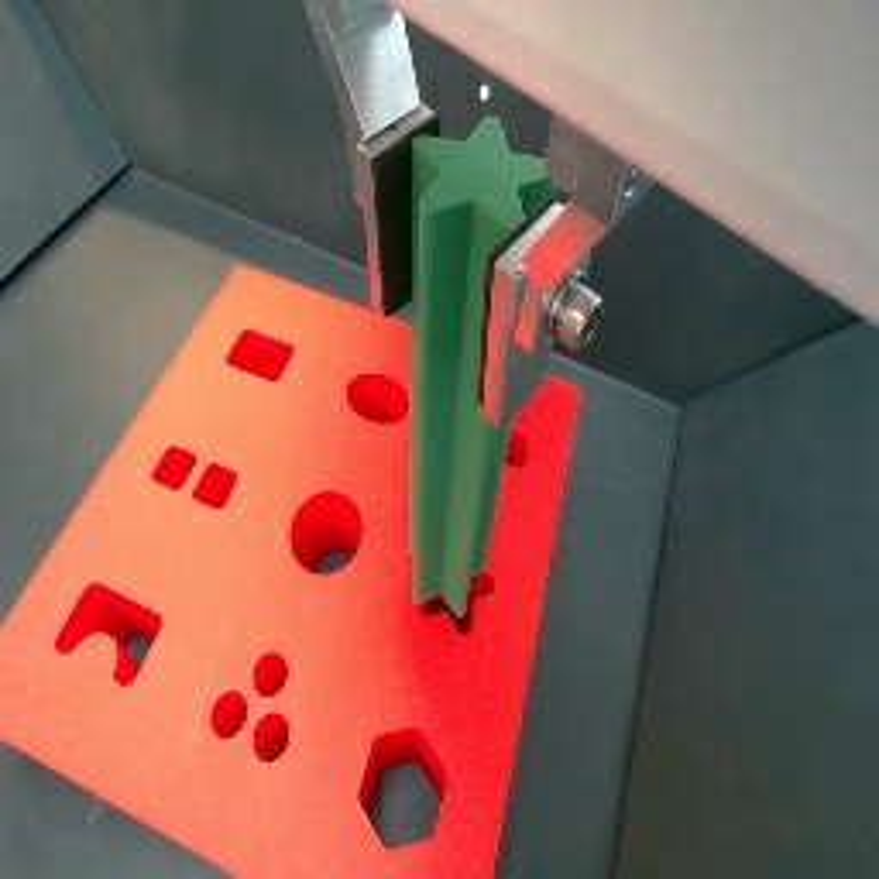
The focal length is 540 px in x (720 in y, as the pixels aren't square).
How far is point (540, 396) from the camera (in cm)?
30.9
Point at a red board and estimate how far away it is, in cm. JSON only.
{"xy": [259, 729], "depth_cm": 22.5}
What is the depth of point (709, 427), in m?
0.340
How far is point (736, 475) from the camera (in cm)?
30.6
